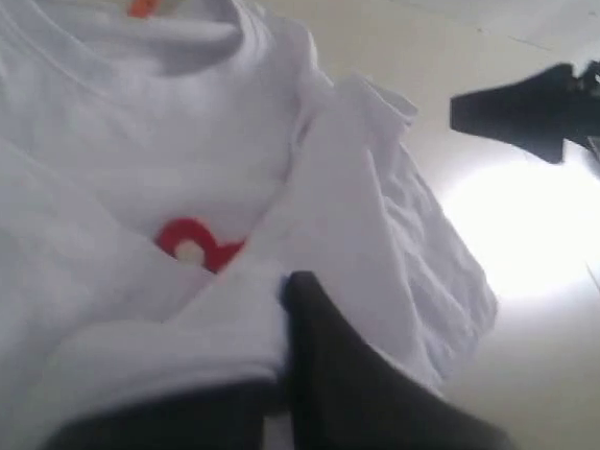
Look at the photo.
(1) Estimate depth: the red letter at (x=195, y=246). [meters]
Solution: approximately 0.280 meters
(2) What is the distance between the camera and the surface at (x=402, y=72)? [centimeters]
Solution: approximately 54.7 centimeters
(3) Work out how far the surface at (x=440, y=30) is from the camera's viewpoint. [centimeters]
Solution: approximately 67.4 centimeters
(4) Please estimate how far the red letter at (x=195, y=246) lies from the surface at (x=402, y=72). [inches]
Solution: approximately 14.2 inches
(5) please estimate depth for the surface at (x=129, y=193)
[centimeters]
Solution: approximately 26.9 centimeters
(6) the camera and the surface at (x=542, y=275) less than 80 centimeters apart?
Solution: yes
